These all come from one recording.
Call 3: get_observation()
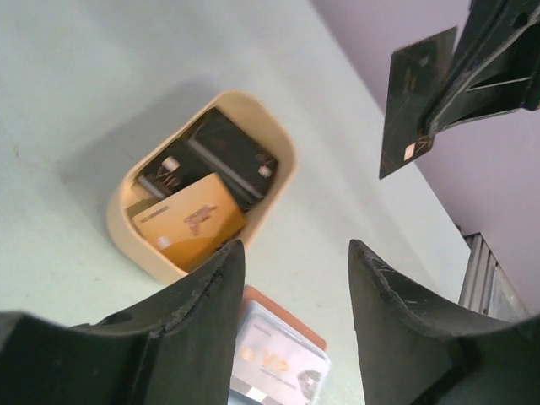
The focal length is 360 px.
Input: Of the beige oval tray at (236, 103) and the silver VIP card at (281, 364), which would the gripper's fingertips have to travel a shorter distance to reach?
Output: the silver VIP card
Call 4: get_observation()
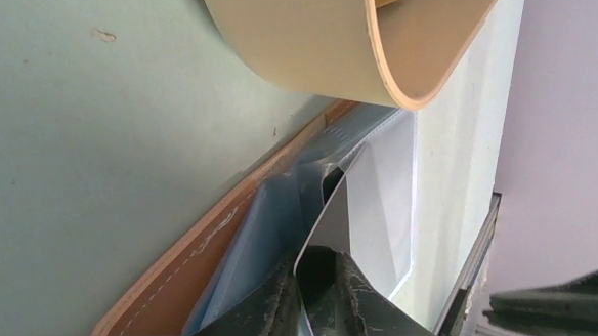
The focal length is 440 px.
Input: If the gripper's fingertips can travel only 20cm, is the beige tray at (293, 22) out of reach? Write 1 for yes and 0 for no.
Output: 0
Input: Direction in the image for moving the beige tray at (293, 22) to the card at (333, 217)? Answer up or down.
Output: down
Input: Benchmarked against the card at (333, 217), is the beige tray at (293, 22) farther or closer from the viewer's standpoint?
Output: closer
